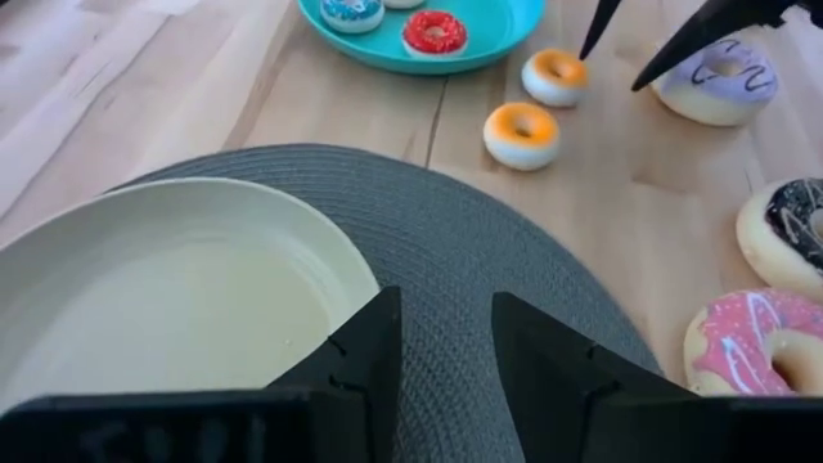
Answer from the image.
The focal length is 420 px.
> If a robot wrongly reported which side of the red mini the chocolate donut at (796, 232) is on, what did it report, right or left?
left
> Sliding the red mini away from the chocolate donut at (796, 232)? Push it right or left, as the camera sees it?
left
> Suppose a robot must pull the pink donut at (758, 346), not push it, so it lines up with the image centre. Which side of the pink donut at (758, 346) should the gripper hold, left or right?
left
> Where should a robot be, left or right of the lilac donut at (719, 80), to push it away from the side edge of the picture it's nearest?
right
